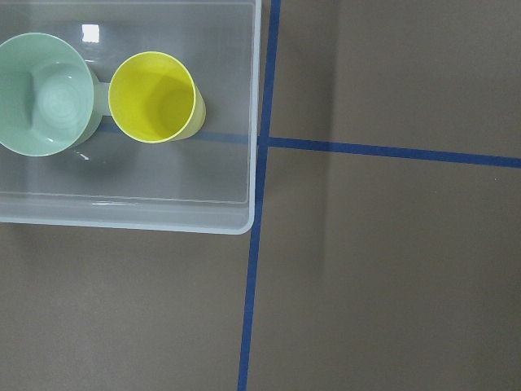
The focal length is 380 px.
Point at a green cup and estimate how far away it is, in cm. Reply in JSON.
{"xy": [53, 98], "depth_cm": 41.2}
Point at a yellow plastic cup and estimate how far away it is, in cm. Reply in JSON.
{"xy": [156, 103], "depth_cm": 39.6}
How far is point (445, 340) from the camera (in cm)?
40.2
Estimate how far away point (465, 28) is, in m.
0.379
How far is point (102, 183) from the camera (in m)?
0.415
